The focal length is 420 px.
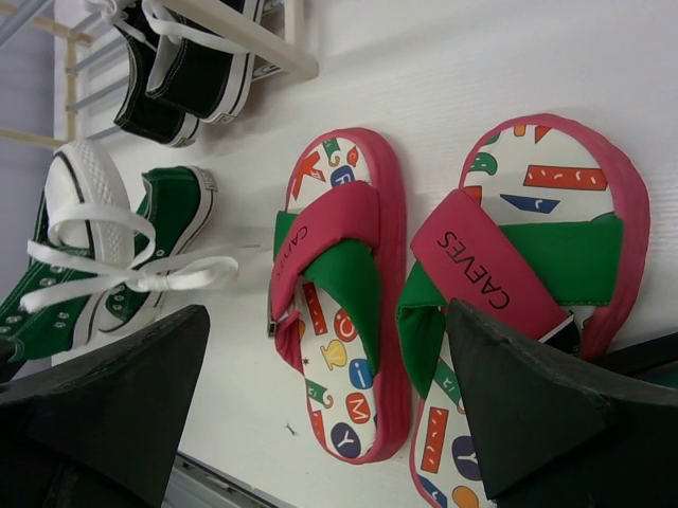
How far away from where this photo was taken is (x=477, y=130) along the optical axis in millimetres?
282

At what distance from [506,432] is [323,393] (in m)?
0.23

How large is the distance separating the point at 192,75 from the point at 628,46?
0.31 meters

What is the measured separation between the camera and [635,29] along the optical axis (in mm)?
230

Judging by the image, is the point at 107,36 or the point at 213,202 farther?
the point at 107,36

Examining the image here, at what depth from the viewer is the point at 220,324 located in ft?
1.46

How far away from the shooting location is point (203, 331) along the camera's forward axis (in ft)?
0.48

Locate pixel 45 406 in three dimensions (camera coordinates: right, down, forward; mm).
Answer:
(-49, 25, 68)

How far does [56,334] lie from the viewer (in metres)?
0.39

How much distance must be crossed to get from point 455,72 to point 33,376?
0.971 feet

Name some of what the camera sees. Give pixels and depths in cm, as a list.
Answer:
- red-pink flip-flops (339, 275): 25.3 cm

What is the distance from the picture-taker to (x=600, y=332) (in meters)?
0.21

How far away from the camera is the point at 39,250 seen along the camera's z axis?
0.929 feet

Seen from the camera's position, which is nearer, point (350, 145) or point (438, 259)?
point (438, 259)

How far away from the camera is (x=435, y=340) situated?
0.834 feet

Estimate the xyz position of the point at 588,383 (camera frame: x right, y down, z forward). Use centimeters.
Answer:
(4.4, 2.2, 7.3)

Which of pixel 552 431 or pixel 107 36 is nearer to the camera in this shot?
pixel 552 431

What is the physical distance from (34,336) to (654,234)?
0.48 m
